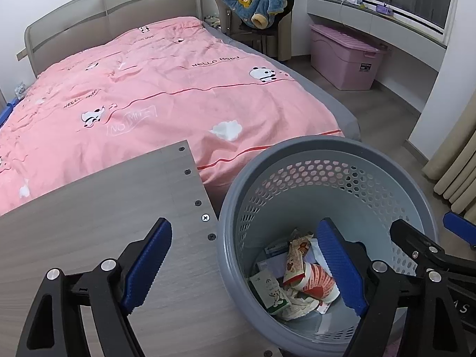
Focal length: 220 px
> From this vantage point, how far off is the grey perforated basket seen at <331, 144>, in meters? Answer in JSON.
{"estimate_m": 0.271}
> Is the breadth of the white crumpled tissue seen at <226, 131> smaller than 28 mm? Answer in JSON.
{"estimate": false}
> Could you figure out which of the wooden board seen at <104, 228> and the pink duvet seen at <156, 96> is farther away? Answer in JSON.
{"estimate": "pink duvet"}
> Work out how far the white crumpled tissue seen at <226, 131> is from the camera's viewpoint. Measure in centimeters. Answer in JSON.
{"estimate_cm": 45.3}
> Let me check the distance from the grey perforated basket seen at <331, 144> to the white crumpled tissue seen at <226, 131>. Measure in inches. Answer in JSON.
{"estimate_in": 9.6}
